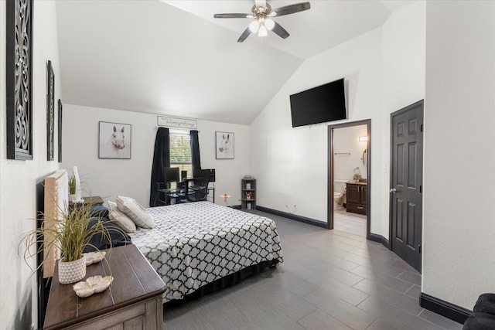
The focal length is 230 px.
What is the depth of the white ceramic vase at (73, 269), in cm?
119.3
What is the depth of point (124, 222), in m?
2.39
